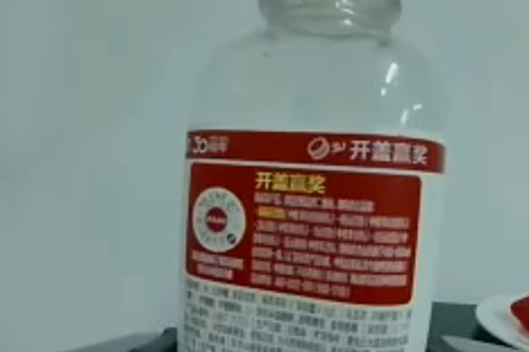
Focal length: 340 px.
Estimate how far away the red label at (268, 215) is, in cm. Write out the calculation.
Real span ≈ 5.4 cm
Opposite edges: (189, 211), (416, 223)
Apparent span = √((416 - 189)² + (223 - 211)²) = 227 px
Depth = focal length · real span / apparent span = 340 · 5.4 / 227 = 8.1 cm
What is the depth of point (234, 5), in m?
0.41
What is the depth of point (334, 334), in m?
0.07
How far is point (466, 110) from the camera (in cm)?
36.6
